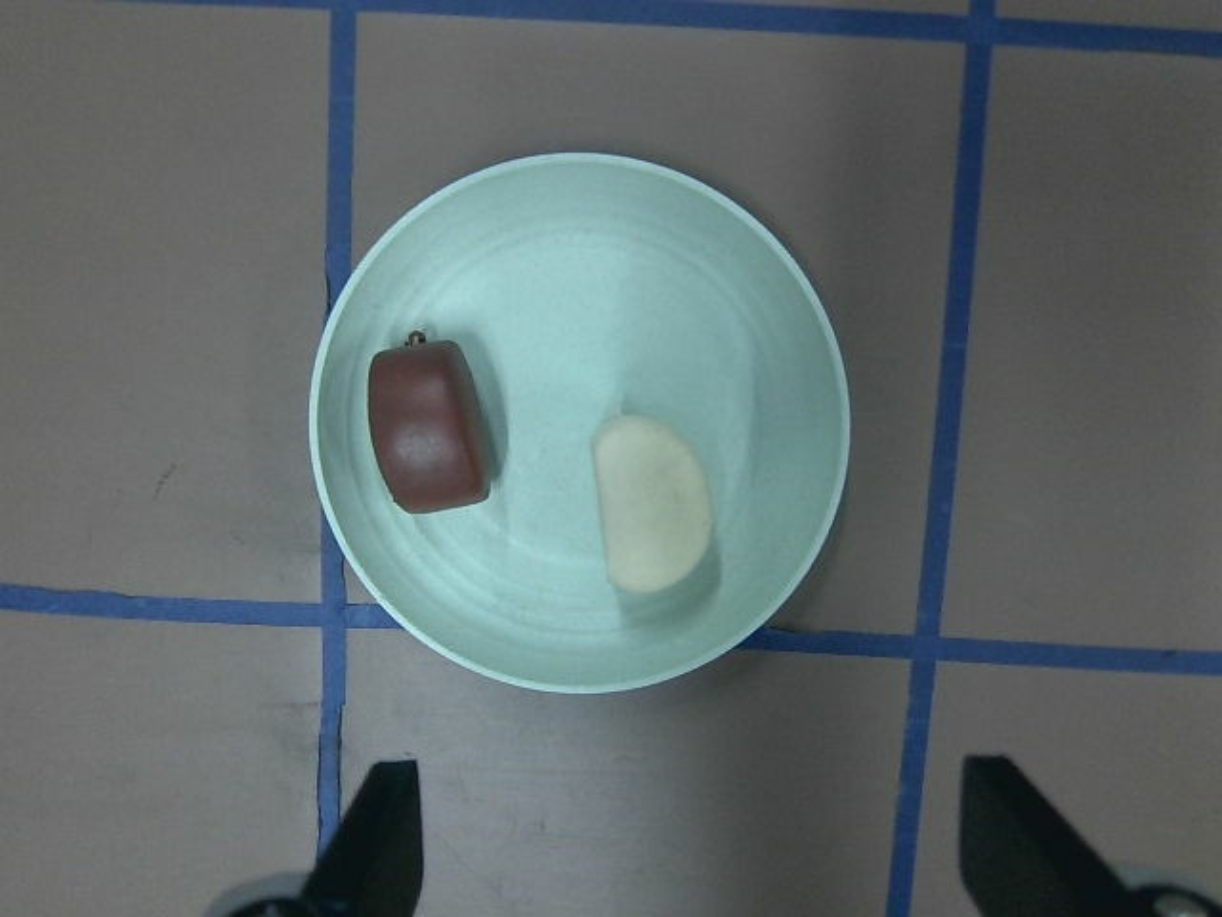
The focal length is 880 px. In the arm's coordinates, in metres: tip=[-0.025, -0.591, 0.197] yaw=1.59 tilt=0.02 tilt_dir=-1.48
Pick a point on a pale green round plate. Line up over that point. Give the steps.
Pale green round plate: at (600, 285)
Going straight down, the gripper lands at: (660, 575)
Offset right in the image ≈ -0.022 m
Offset up in the image ≈ 0.105 m
Image right, in the arm's axes = (cos(yaw), sin(yaw)) = (cos(1.59), sin(1.59)) = (-0.019, 1.000)
Image up, in the arm's axes = (-sin(yaw), cos(yaw)) = (-1.000, -0.019)
Move = offset right × image right + offset up × image up = -0.022 × (-0.019, 1.000) + 0.105 × (-1.000, -0.019) = (-0.105, -0.024) m
New position = tip + move = (-0.025, -0.591) + (-0.105, -0.024) = (-0.130, -0.615) m
Length of the move = √((-0.105)² + (-0.024)²) = 0.108 m
Lined up to begin with (within 0.02 m)? 0.108 ≥ 0.02, so no
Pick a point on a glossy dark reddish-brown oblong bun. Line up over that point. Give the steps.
Glossy dark reddish-brown oblong bun: at (426, 421)
Going straight down, the gripper lands at: (660, 575)
Offset right in the image ≈ -0.082 m
Offset up in the image ≈ 0.056 m
Image right, in the arm's axes = (cos(yaw), sin(yaw)) = (cos(1.59), sin(1.59)) = (-0.019, 1.000)
Image up, in the arm's axes = (-sin(yaw), cos(yaw)) = (-1.000, -0.019)
Move = offset right × image right + offset up × image up = -0.082 × (-0.019, 1.000) + 0.056 × (-1.000, -0.019) = (-0.054, -0.083) m
New position = tip + move = (-0.025, -0.591) + (-0.054, -0.083) = (-0.079, -0.674) m
Length of the move = √((-0.054)² + (-0.083)²) = 0.099 m
Lined up to begin with (within 0.02 m)? 0.099 ≥ 0.02, so no
